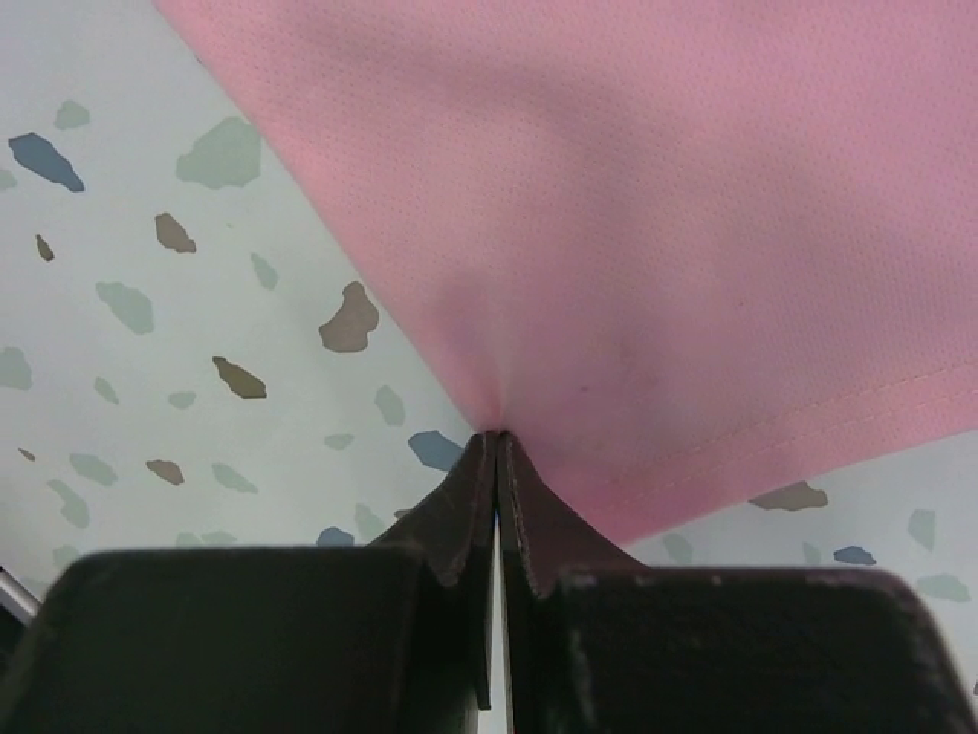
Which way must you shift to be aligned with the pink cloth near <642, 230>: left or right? Right
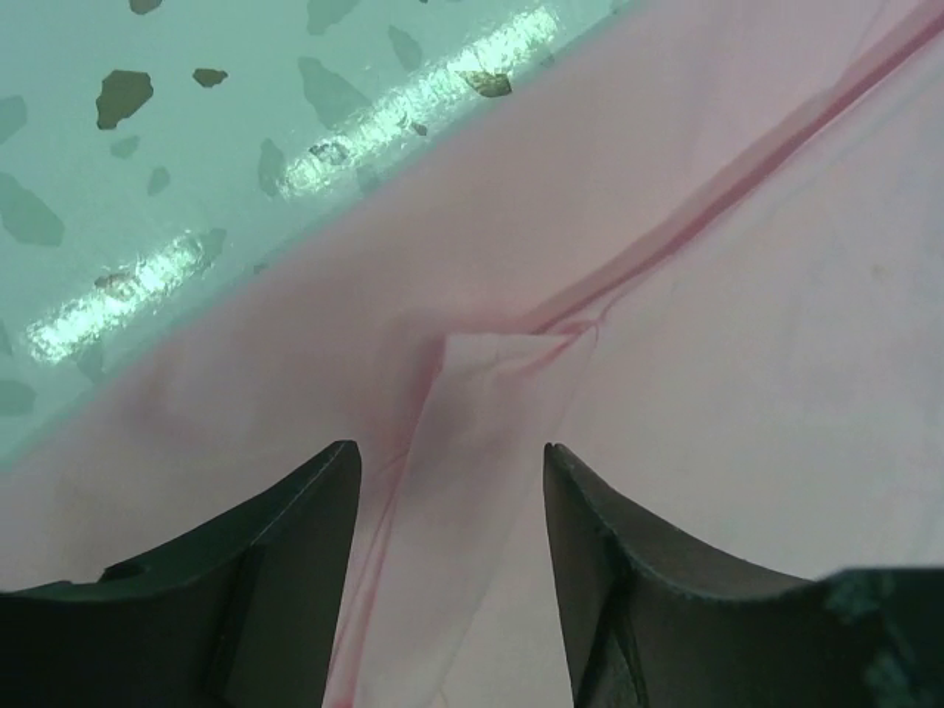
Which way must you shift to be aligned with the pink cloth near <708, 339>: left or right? Right
